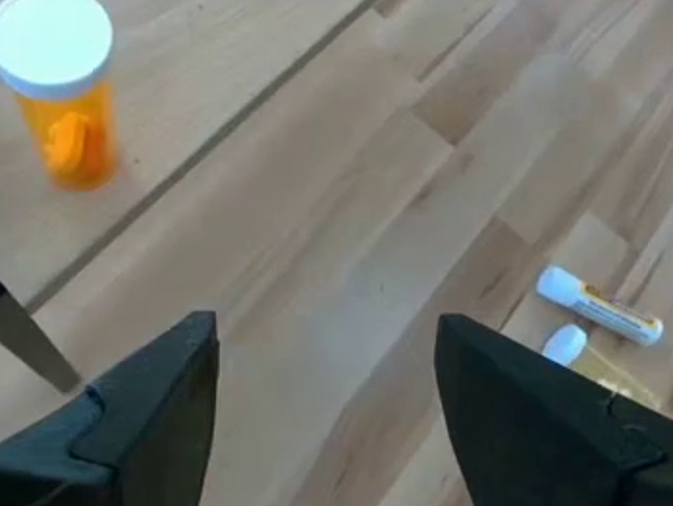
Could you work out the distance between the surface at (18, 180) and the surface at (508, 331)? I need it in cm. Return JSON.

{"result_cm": 28.1}

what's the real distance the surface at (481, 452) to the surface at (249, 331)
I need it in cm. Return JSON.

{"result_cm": 25.1}

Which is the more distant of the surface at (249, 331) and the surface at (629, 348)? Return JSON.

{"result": "surface at (629, 348)"}

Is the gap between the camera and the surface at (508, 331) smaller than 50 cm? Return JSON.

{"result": true}

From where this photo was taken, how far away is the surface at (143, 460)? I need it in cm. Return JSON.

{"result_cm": 6.4}

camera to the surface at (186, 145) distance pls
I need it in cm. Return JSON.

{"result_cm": 19.5}

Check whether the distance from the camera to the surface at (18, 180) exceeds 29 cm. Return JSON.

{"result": false}

